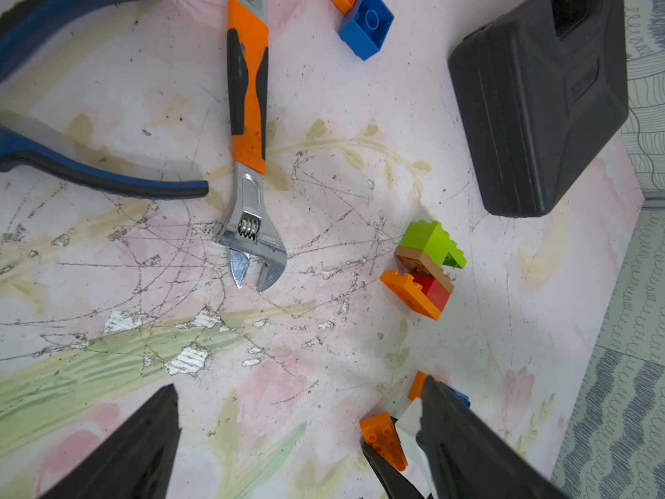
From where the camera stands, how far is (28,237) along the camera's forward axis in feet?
0.446

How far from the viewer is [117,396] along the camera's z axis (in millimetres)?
170

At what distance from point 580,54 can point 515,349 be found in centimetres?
36.1

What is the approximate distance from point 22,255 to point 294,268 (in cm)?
17.0

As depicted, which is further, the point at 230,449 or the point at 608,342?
the point at 608,342

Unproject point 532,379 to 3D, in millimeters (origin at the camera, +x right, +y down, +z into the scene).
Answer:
(324, 200, 506)

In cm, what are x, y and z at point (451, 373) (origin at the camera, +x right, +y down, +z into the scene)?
(14.7, 14.7, 37.7)

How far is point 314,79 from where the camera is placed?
22.1cm

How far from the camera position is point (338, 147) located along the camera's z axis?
0.790ft

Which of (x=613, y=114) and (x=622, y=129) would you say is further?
(x=622, y=129)

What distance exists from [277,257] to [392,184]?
0.139 metres

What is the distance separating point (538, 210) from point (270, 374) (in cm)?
31.4

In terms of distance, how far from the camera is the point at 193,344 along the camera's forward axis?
0.635 feet

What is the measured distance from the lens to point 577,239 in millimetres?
532

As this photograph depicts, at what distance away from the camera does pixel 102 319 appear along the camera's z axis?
16.0 centimetres

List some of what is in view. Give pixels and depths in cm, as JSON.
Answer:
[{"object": "orange-handled wrench", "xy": [249, 129], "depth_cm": 18.4}]

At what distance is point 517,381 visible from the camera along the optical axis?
1.572 ft
